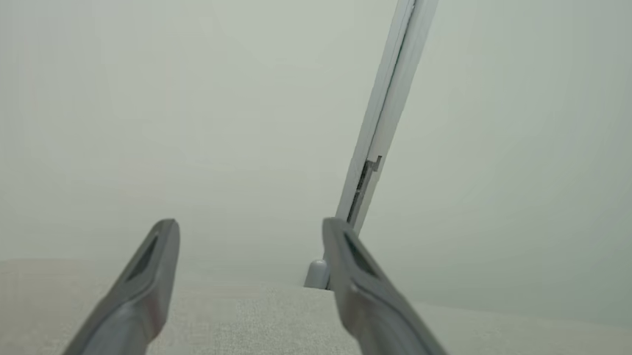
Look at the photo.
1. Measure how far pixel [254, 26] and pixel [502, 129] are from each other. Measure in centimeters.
about 53.0 cm
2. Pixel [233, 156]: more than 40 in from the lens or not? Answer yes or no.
no
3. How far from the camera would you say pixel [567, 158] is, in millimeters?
about 841 mm
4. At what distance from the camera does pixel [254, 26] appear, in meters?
about 0.641 m
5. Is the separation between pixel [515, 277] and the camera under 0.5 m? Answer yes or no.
no
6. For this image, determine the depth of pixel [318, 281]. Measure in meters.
about 0.824 m
